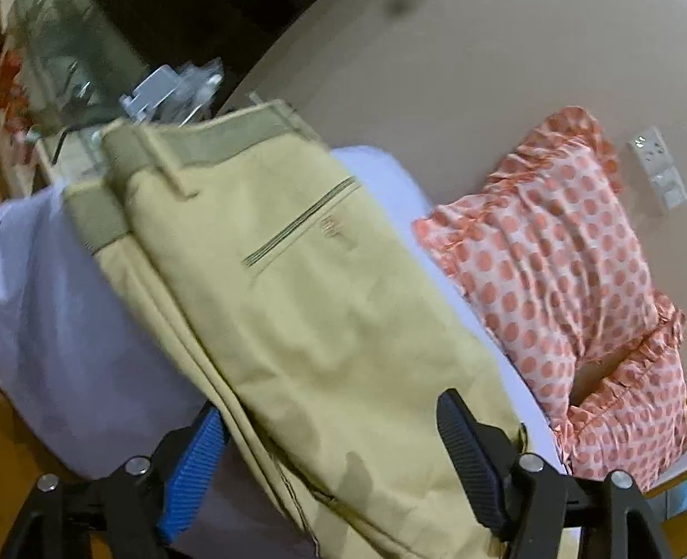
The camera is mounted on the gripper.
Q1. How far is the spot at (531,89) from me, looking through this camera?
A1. Estimated at 514 millimeters.

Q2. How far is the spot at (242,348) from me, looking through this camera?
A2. Estimated at 124 millimeters.

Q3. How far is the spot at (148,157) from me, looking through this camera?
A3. Estimated at 133 millimeters.

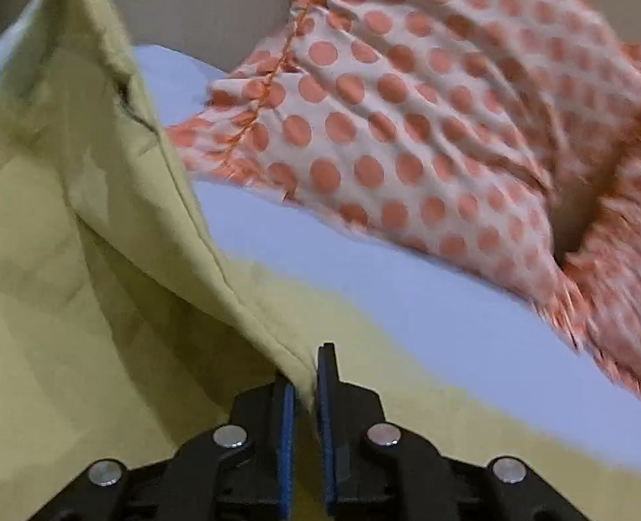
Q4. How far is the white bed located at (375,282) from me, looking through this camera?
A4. Estimated at 333 millimeters.

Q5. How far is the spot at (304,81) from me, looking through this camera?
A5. Estimated at 342 millimeters.

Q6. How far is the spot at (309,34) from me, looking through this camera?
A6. Estimated at 346 millimeters.

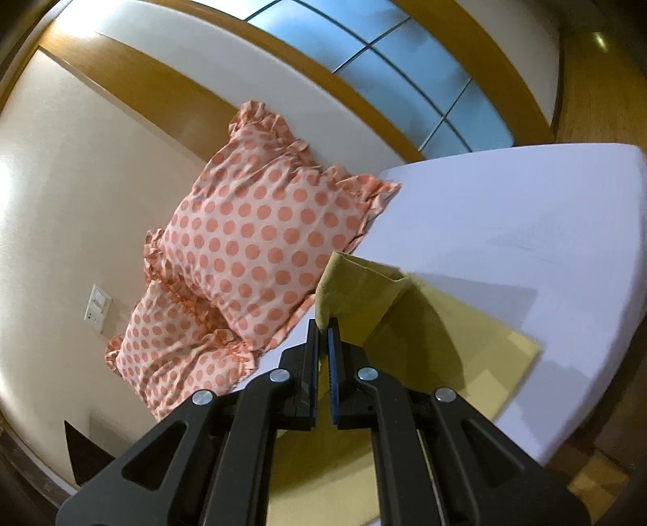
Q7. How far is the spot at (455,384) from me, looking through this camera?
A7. Estimated at 138 millimeters.

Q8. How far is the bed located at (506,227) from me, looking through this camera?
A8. Estimated at 180 millimeters.

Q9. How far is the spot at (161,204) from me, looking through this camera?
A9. Estimated at 556 millimeters.

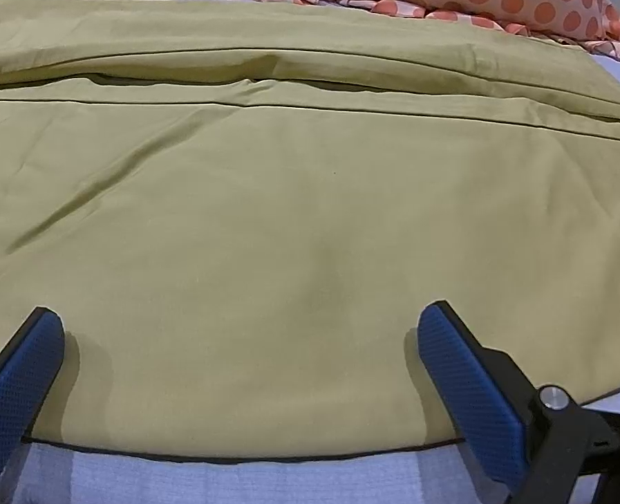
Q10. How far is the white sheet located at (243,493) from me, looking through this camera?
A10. Estimated at 88 millimeters.

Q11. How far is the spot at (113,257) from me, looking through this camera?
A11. Estimated at 131 millimeters.

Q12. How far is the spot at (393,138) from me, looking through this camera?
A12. Estimated at 197 millimeters.

